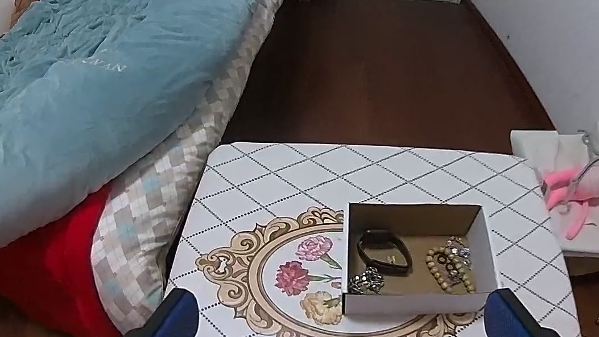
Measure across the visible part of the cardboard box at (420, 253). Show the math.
True size ≈ 13.4 cm
Edge pixels: (420, 314), (421, 204)
Size in the image = √((421 - 420)² + (314 - 204)²) = 110 px
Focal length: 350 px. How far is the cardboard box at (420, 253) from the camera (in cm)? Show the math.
Distance = focal length · true size / size in the image = 350 · 13.4 / 110 = 42.6 cm
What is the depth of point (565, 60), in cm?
103.5
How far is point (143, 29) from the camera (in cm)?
53.5
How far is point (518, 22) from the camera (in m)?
1.369
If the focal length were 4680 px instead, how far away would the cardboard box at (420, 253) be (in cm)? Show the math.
Distance = focal length · true size / size in the image = 4680 · 13.4 / 110 = 570.1 cm
